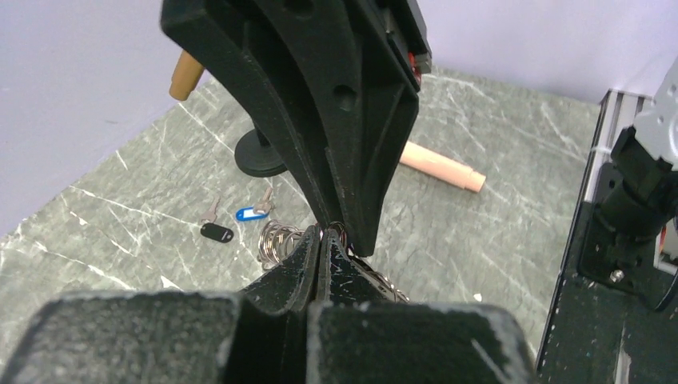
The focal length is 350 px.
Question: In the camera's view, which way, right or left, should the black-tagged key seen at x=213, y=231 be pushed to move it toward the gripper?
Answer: right

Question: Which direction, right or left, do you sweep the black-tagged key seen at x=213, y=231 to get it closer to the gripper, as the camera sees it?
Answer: right

